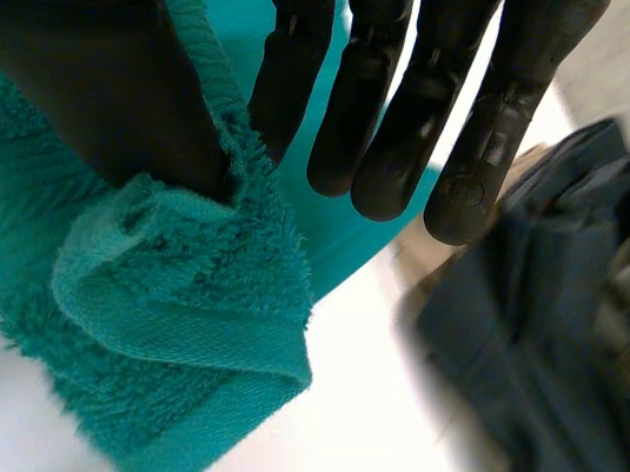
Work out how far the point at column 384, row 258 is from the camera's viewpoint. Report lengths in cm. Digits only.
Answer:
24.7
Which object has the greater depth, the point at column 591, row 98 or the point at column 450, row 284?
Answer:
point at column 591, row 98
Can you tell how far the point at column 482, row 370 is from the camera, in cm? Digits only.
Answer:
20.8
